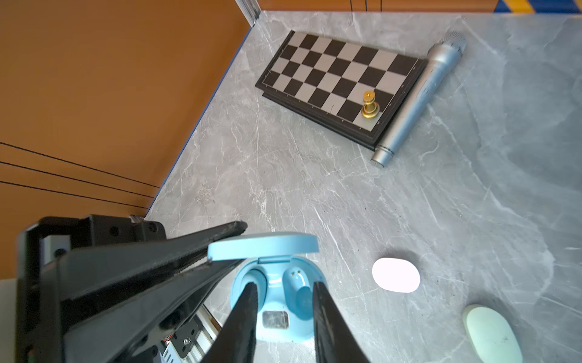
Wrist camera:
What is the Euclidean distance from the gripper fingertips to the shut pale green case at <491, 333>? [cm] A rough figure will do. 30
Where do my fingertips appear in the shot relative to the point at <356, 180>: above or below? below
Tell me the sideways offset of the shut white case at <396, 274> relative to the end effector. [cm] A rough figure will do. right 16
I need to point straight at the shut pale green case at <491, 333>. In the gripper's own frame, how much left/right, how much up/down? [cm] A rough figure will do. right 24 and down 17
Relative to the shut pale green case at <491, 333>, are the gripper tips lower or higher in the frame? higher
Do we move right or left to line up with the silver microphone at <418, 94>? right
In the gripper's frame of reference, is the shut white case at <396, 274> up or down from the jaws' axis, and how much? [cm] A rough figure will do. down 16
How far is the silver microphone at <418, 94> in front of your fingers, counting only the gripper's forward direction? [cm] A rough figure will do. 29
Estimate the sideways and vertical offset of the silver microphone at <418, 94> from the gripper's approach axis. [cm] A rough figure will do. right 22 and up 5
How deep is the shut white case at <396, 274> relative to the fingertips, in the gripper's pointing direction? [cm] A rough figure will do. 13
